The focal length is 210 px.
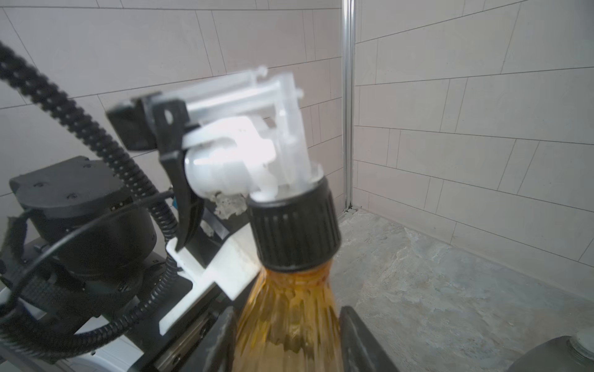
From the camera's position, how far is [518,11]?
1.350 feet

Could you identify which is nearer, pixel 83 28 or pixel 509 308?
pixel 83 28

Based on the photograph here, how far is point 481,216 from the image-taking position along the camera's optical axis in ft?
1.92

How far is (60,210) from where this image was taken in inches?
4.68

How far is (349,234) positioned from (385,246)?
4.93 inches

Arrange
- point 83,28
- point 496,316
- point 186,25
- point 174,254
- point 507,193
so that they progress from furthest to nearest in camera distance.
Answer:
point 507,193, point 496,316, point 186,25, point 83,28, point 174,254

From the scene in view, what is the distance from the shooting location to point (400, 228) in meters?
0.77

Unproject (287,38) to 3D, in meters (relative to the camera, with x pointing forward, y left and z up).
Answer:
(0.576, 0.002, 0.411)

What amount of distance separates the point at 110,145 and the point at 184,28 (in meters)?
0.48

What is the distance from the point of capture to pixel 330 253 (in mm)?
78

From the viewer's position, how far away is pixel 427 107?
1.939 ft

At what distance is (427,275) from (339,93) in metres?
0.61

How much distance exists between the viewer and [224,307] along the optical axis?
0.482 feet

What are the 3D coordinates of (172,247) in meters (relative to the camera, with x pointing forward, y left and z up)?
(0.116, 0.064, -0.026)

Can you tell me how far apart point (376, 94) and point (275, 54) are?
13.81 inches

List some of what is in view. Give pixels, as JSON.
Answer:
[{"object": "black-and-white spray nozzle", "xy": [241, 154]}, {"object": "black ribbed cap", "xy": [294, 229]}]

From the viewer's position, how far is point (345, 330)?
0.272 ft

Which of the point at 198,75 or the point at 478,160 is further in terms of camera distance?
the point at 478,160
